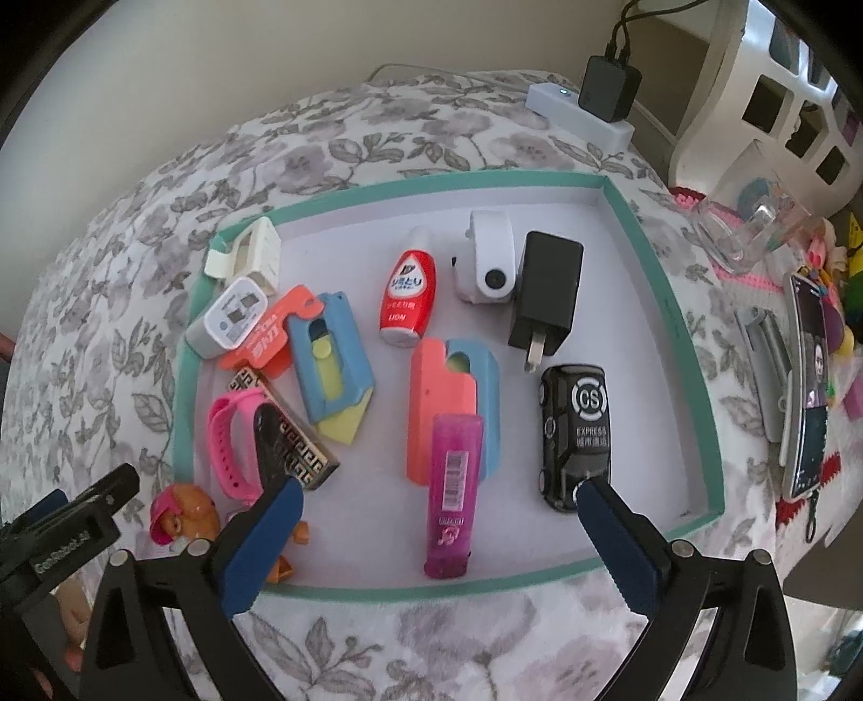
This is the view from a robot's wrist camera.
quick one: x, y, z of the pink watch from the camera in cm? axes x right, y up, z backward.
=> (-11.4, -5.8, -15.6)
Give the red bottle's coordinates in the camera frame, in cm, with axes x right, y up, z backward.
=> (-1.5, 4.4, -16.8)
Hey, could you tell me where the white charger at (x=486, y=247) sits relative to the gripper camera? Give me x, y, z in cm, with the axes defined as x right, y up, z backward.
=> (2.3, 6.2, -14.6)
Determine the 3D coordinates of the black plug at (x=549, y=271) in the camera frame, defined as x right, y up, z backward, and express them in cm.
=> (5.3, 5.1, -14.5)
If the camera's axes are x right, y up, z backward, what are the coordinates of the black toy car relative to the camera, in cm?
=> (6.0, -0.8, -13.8)
